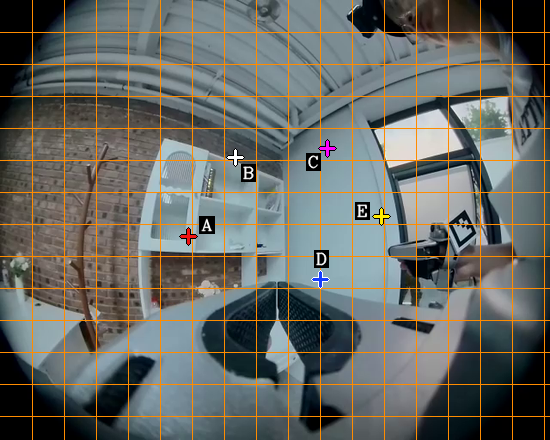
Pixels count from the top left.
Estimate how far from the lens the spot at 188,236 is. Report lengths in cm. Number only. 62.3
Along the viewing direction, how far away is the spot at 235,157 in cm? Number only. 125.7
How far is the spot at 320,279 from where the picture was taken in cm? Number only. 108.7
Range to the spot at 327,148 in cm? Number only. 121.9
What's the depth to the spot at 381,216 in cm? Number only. 80.3
